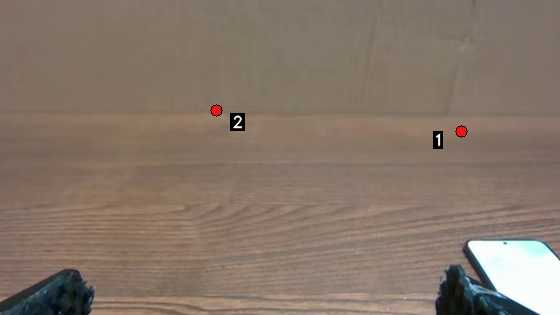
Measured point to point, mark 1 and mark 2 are 39.3 centimetres apart.
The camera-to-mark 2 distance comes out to 62.8 centimetres.
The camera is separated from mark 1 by 58.2 centimetres.
